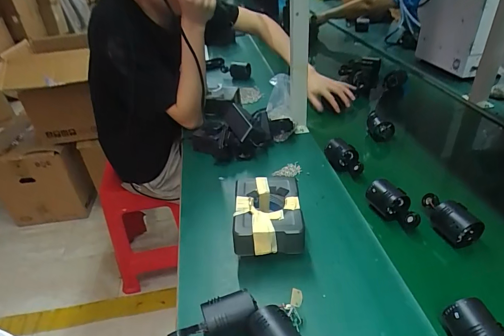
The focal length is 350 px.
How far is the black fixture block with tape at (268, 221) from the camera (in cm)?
59.1
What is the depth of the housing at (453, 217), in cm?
62.7
